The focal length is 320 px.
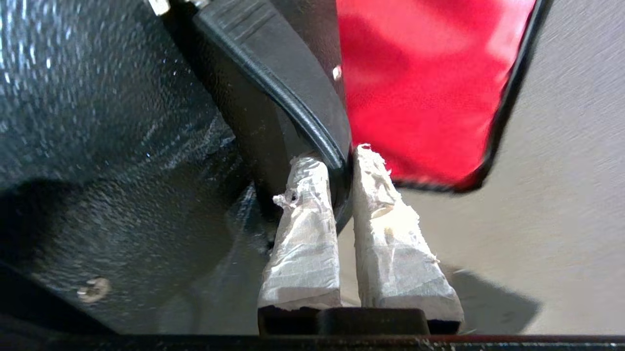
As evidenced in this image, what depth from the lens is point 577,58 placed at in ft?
0.644

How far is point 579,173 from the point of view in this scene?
9.34 inches

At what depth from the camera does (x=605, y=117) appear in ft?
0.680

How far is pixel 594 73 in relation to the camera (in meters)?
0.197

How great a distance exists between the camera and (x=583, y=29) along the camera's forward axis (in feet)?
0.612

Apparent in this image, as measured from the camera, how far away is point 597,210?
0.811 feet

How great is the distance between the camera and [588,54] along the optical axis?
19.3 centimetres

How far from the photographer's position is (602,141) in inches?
8.53

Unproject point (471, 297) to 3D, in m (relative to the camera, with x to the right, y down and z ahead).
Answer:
(0.197, 0.152, 0.391)

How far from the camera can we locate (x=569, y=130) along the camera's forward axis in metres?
0.223
